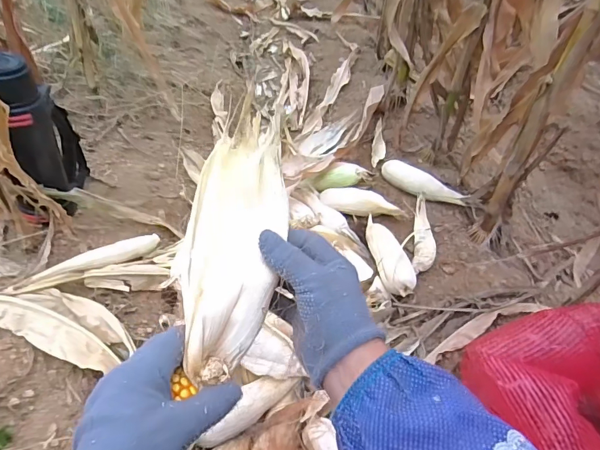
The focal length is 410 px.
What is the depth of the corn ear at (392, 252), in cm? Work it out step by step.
Endpoints: (369, 214), (404, 297)
True span ≈ 19.3 cm
Span in the image = sqrt((404 - 369)^2 + (297 - 214)^2) = 90 px
Distance = focal length * true span / span in the image = 410 * 19.3 / 90 = 87.9 cm
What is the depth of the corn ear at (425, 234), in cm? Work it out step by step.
Endpoints: (422, 194), (419, 273)
True span ≈ 17.9 cm
Span in the image = sqrt((422 - 419)^2 + (273 - 194)^2) = 79 px
Distance = focal length * true span / span in the image = 410 * 17.9 / 79 = 92.9 cm
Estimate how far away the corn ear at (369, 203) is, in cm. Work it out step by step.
Endpoints: (319, 198), (408, 215)
True span ≈ 22.7 cm
Span in the image = sqrt((408 - 319)^2 + (215 - 198)^2) = 91 px
Distance = focal length * true span / span in the image = 410 * 22.7 / 91 = 102.3 cm
